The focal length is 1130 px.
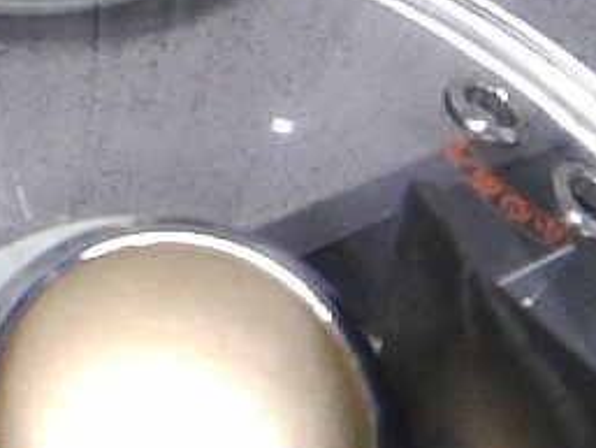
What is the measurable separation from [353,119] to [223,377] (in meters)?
0.276

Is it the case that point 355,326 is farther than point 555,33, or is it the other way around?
point 555,33

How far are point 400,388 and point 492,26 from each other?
0.102 m

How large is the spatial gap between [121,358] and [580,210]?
0.130 metres

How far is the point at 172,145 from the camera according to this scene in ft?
1.241

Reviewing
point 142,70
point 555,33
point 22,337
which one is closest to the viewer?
point 22,337

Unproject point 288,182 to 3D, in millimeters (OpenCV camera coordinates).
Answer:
(-3, -14, 377)

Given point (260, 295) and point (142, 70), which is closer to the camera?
point (260, 295)

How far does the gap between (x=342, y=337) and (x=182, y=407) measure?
0.054 feet

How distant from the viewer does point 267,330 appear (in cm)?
10.9

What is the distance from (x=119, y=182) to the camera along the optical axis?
0.372 metres

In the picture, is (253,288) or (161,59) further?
(161,59)

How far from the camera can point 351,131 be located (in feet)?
1.240

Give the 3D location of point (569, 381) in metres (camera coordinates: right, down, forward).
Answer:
(0.021, 0.012, 0.093)

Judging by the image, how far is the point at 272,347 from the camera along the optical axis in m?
0.109

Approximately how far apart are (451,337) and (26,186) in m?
0.281

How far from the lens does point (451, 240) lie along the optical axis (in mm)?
111

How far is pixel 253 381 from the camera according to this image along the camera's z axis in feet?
0.350

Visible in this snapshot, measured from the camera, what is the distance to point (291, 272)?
0.112 metres

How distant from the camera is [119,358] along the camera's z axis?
0.346 ft

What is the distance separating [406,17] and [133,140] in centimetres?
18.7

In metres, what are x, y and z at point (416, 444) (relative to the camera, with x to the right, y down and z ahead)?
(0.011, 0.020, 0.109)

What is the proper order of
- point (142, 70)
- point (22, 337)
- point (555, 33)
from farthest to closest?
point (555, 33) > point (142, 70) > point (22, 337)
